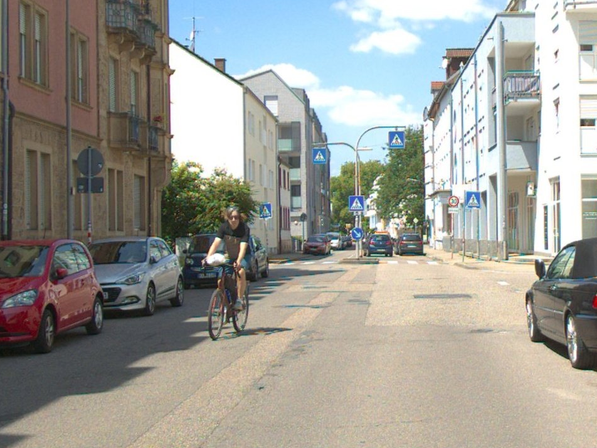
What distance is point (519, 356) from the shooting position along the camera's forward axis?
39.9ft

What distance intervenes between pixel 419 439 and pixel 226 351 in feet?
19.2

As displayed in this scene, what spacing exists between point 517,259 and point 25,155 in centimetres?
2434

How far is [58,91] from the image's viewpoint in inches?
1076

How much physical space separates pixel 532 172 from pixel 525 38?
5927 mm

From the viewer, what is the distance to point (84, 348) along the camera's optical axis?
1433 centimetres

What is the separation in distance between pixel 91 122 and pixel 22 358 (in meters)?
17.6

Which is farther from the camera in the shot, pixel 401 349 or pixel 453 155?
pixel 453 155

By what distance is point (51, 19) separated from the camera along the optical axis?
2687 centimetres

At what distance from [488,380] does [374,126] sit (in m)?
39.8

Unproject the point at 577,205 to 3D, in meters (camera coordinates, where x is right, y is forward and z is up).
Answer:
(10.93, 38.90, 0.70)

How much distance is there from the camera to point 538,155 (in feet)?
147

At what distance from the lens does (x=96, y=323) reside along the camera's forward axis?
16175 millimetres

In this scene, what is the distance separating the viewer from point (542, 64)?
43.5 meters

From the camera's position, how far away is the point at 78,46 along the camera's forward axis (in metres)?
29.1

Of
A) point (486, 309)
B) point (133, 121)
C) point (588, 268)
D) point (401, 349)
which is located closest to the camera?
point (588, 268)

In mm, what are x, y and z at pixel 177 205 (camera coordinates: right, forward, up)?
(-6364, 54906, 928)

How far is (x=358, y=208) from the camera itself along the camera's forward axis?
49.9 metres

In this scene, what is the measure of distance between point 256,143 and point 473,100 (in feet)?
51.9

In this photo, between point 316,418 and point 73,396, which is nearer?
point 316,418

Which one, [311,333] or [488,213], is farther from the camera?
[488,213]

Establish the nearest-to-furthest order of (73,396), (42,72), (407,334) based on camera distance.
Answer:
(73,396), (407,334), (42,72)

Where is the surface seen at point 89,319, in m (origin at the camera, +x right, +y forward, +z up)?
(-3.15, 15.80, -1.38)
